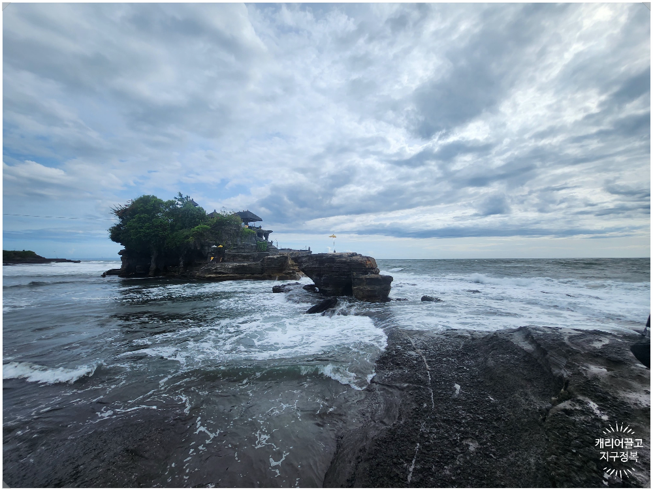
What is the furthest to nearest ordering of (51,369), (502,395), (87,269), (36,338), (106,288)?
(87,269) > (106,288) > (36,338) > (51,369) > (502,395)

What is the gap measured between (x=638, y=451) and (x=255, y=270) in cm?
3216

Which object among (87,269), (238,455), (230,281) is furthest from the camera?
(87,269)

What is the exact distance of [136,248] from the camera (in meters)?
36.2

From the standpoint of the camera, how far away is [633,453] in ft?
11.2

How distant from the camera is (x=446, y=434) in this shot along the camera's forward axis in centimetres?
411

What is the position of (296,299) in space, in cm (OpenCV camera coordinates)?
(-201, 367, 1745)

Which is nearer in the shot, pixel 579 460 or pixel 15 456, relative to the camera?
pixel 579 460

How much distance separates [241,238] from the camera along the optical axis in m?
40.4

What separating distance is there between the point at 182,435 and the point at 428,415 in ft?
14.2

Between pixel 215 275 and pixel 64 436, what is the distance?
2954 centimetres

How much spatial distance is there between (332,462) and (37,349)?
33.4 ft

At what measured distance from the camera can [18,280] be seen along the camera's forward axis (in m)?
28.4

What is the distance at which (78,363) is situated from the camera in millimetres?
7168

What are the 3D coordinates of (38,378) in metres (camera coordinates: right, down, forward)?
(-7.18, 3.34, 6.43)

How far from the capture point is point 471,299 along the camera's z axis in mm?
15312

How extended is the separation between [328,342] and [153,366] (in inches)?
199

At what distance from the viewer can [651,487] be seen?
3.11m

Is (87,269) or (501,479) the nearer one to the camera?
(501,479)

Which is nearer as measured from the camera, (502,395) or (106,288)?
(502,395)

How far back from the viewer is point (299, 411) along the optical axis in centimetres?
509

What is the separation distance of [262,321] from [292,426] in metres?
7.44

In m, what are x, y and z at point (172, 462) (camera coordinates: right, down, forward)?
(-2.38, 3.35, 3.97)
